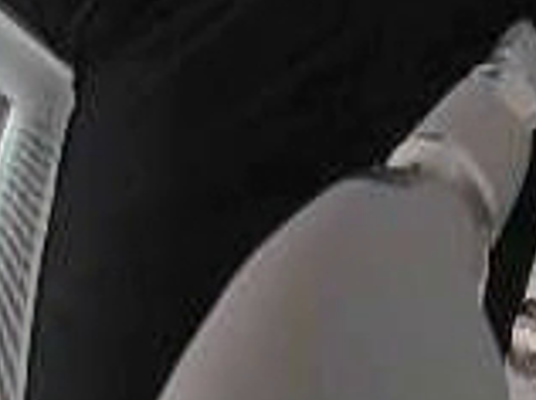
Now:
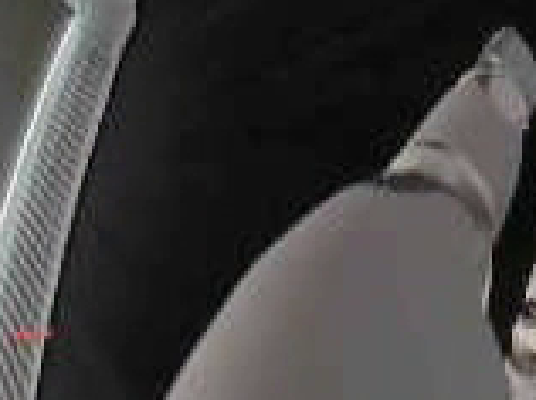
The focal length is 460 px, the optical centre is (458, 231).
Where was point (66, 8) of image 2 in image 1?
[3, 101]
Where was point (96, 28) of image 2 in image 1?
[36, 116]
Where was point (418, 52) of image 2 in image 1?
[355, 81]
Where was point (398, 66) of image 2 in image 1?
[336, 99]
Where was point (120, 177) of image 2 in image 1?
[75, 265]
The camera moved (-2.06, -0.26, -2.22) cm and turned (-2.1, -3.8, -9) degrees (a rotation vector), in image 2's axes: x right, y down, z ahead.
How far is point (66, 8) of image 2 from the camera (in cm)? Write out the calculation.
Match in image 1: (3, 101)
Lens distortion: too large to triangulate
Estimated depth ≈ 112.8 cm
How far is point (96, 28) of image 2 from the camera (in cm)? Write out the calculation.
Match in image 1: (36, 116)
Lens distortion: too large to triangulate
Estimated depth ≈ 122.5 cm
